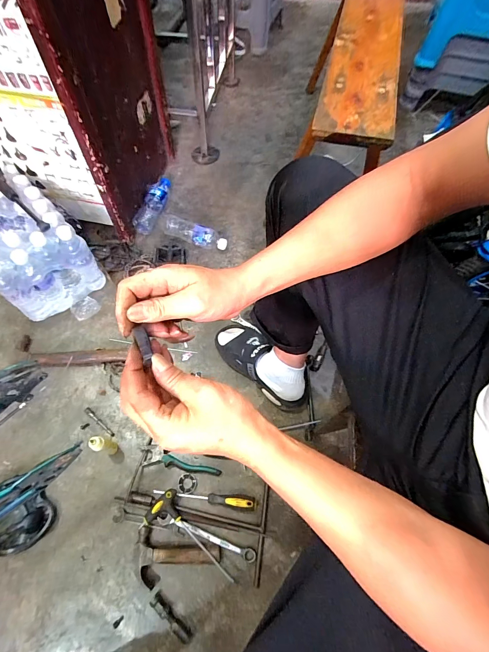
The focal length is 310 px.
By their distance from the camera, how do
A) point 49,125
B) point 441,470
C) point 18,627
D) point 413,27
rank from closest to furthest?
point 441,470
point 18,627
point 49,125
point 413,27

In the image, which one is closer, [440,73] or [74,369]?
[74,369]

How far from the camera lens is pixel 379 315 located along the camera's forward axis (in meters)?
0.406

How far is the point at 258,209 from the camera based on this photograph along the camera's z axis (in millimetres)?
1073

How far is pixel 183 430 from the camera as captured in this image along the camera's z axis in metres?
0.257

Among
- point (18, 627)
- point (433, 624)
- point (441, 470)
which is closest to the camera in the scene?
point (433, 624)

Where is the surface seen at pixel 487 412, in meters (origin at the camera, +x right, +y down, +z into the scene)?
(0.220, 0.080, 0.302)

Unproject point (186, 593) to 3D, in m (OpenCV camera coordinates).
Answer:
(-0.119, 0.533, 0.590)

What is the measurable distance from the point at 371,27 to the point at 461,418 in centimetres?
97.2

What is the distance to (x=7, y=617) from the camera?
1.807 ft

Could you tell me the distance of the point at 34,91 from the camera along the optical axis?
0.654m

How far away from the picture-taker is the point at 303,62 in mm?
1520

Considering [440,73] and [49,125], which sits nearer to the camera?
[49,125]

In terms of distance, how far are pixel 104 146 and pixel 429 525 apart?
0.914 m

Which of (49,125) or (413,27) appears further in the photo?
(413,27)

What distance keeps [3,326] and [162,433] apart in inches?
33.29

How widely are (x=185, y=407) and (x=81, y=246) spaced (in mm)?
692

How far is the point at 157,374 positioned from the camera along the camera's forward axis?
0.933 ft

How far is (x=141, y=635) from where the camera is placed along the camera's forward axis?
0.556m

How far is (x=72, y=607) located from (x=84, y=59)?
1.129 m

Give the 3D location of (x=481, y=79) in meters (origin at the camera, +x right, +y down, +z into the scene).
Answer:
(0.852, -0.890, 1.236)

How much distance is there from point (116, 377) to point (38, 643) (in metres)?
0.529

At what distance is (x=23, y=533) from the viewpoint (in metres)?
0.589
